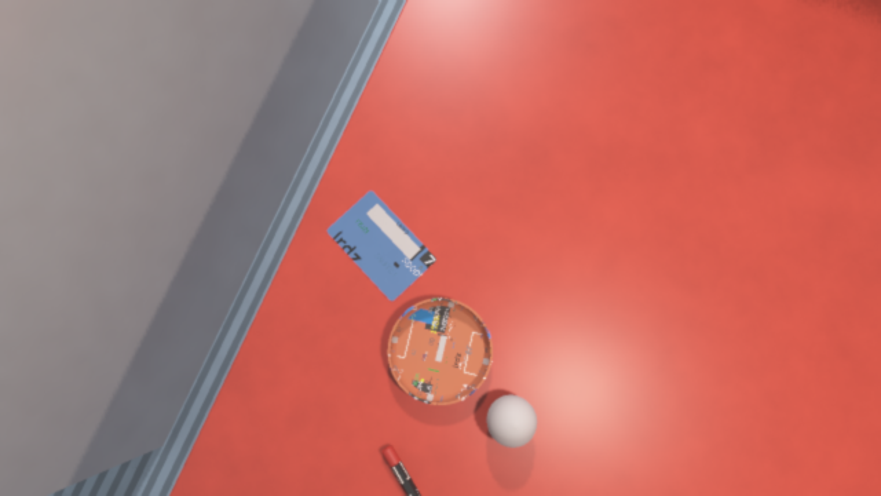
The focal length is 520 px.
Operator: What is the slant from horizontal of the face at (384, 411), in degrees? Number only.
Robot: 0
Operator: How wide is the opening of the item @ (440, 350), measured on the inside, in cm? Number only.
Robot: 8.3
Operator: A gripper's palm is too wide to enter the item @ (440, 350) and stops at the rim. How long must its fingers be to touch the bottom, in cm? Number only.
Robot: 1.2
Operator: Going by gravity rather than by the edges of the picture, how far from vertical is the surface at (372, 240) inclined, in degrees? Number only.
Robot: 90
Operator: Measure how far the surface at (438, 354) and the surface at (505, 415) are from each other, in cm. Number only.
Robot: 7.6
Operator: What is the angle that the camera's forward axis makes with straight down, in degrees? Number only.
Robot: 8
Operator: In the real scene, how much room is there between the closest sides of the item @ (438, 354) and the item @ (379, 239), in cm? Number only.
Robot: 1.8
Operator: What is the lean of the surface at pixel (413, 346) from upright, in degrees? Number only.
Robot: 90
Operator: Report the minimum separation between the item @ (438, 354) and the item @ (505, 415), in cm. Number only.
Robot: 1.6
